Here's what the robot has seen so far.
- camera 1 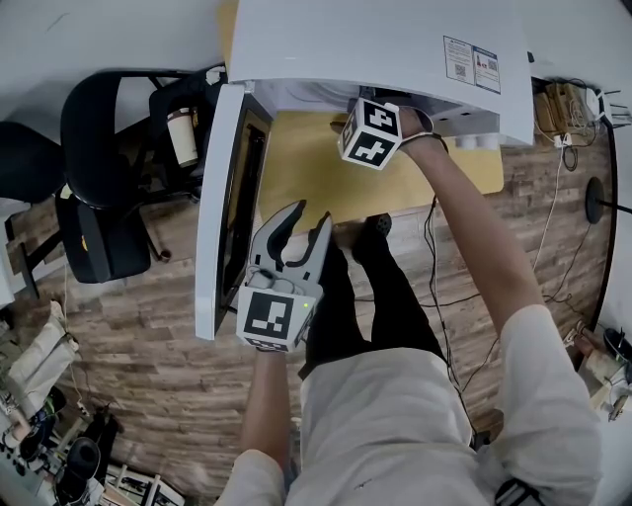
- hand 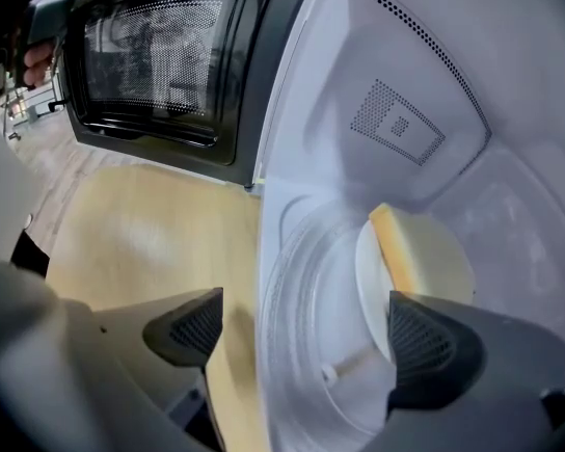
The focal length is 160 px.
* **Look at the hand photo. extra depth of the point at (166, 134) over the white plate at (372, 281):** 0.04 meters
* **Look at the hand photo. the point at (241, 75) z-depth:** 0.09 meters
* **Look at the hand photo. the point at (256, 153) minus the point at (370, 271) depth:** 0.04 meters
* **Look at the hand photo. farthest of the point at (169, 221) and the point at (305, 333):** the point at (169, 221)
